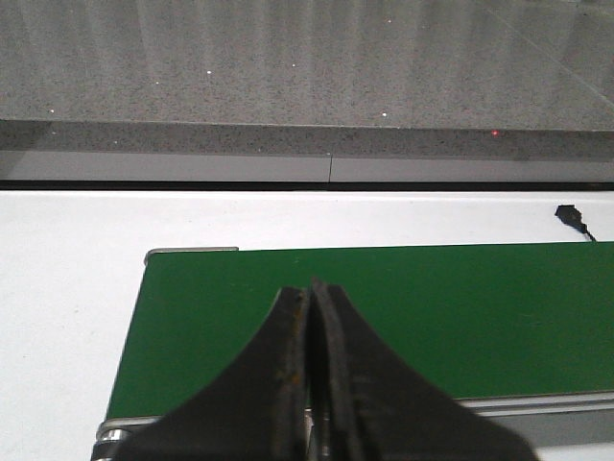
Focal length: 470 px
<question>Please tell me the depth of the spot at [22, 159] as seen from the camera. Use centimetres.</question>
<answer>Roughly 57.4 cm.</answer>
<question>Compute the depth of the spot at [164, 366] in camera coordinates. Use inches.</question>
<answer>Roughly 12.8 in.</answer>
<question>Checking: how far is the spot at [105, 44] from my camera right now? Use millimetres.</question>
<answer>Roughly 733 mm.</answer>
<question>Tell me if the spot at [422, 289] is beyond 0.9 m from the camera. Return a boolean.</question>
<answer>False</answer>
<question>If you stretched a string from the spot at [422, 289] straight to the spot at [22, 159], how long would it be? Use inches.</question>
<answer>Roughly 19.4 in.</answer>
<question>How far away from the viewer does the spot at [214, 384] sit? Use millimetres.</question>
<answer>Roughly 73 mm.</answer>
